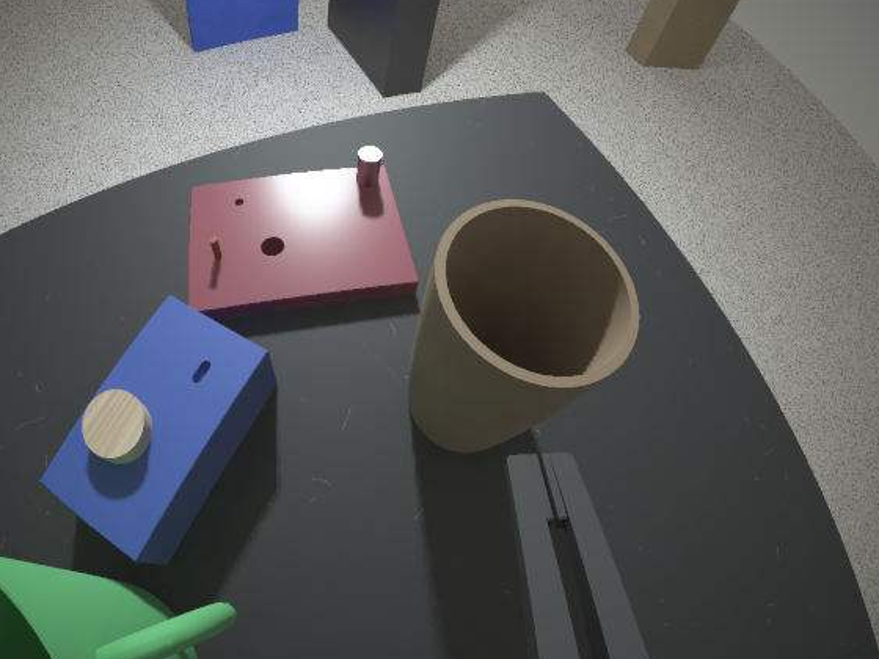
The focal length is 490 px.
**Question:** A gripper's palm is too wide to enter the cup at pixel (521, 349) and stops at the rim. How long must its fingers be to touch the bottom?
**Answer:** Approx. 11.1 centimeters

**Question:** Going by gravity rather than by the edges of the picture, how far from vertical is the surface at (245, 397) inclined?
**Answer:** Approx. 1°

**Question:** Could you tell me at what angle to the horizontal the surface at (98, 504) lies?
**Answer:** Approx. 0°

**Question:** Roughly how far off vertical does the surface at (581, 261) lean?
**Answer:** Approx. 1°

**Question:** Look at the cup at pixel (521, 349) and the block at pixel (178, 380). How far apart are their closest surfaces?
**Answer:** Approx. 6.5 centimeters

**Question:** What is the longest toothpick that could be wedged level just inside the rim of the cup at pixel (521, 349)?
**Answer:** Approx. 6.9 centimeters

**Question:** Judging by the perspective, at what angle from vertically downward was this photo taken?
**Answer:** Approx. 30°

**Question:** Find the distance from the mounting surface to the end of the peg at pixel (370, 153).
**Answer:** Approx. 2.3 centimeters

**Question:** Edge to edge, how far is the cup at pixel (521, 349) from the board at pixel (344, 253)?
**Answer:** Approx. 3.7 centimeters

